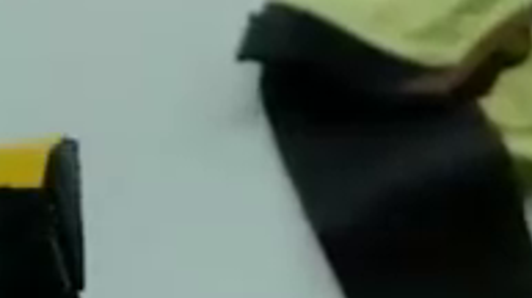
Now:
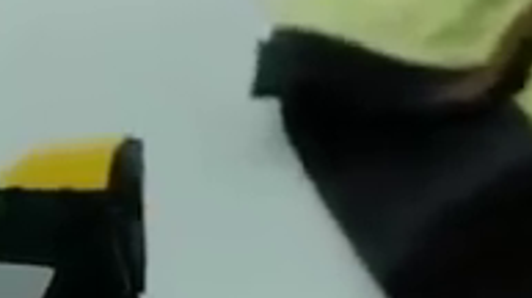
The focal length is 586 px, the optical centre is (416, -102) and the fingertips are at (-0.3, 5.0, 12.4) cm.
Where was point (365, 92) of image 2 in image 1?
[340, 72]
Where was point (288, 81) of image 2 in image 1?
[271, 51]
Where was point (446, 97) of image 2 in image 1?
[414, 88]
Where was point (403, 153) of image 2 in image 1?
[366, 133]
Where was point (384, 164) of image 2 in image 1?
[346, 140]
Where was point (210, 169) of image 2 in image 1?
[185, 122]
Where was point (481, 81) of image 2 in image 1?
[449, 79]
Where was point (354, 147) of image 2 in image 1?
[321, 121]
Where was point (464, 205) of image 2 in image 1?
[413, 190]
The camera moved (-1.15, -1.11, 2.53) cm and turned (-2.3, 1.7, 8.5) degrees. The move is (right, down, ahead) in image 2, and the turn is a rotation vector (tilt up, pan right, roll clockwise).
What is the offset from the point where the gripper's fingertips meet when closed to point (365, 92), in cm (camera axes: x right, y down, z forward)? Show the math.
Match in image 1: (340, 72)
Lens distortion: small
With the camera's turn undone = (340, 72) rotated by (2.3, -1.7, -8.5) degrees = (348, 58)
Shift in y = 58 - 92 = -34 px
Pixels from centre = 58 - (-102) = 160 px
Depth = (focal length * move down - pixels from centre * move ahead) / shift = (586 * (-1.11) - 160 * 2.53) / (-34) = (-650.46 - 404.8) / (-34) = -1055.26 / (-34) = 31.0 cm
Right of the camera ≈ -2.9 cm
Down from the camera ≈ 10.7 cm
From the fingertips = (right, down, depth) - fingertips = (-2.9, 10.7, 31.0) - (-0.3, 5.0, 12.4) = (-2.6, 5.7, 18.6) cm
Is that point where the fingertips would close? no
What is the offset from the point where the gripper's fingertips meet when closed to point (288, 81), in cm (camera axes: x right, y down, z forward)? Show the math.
Match in image 1: (271, 51)
Lens distortion: noticeable, but triangulation still works here
With the camera's turn undone = (271, 51) rotated by (2.3, -1.7, -8.5) degrees = (277, 48)
Shift in y = 48 - 81 = -33 px
Pixels from centre = 48 - (-102) = 150 px
Depth = (focal length * move down - pixels from centre * move ahead) / shift = (586 * (-1.11) - 150 * 2.53) / (-33) = (-650.46 - 379.5) / (-33) = -1029.96 / (-33) = 31.2 cm
Right of the camera ≈ -7.2 cm
Down from the camera ≈ 10.3 cm
From the fingertips = (right, down, depth) - fingertips = (-7.2, 10.3, 31.2) - (-0.3, 5.0, 12.4) = (-6.9, 5.3, 18.8) cm
Is that point where the fingertips would close? no
